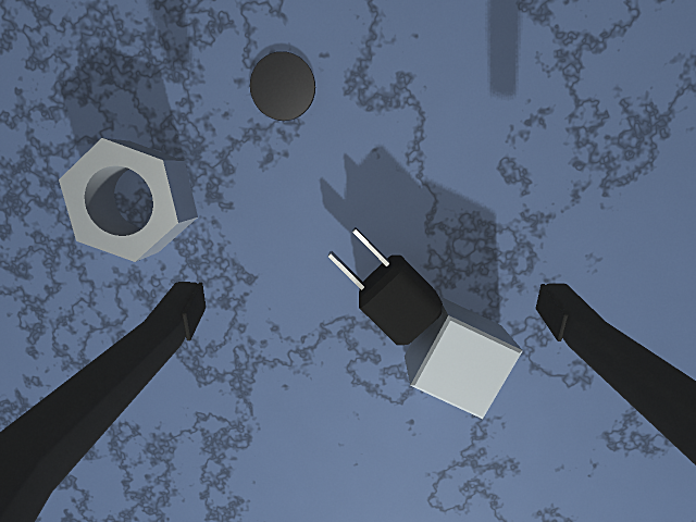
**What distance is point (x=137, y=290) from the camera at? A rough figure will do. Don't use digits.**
one hundred ninety-five millimetres

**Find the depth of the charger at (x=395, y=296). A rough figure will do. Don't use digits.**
one hundred sixty-four millimetres

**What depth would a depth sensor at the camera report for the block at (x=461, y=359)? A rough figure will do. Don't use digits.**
one hundred sixty-five millimetres

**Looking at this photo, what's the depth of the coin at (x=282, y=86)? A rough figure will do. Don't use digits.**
one hundred seventy-six millimetres

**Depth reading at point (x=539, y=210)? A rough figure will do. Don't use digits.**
one hundred eighty-three millimetres

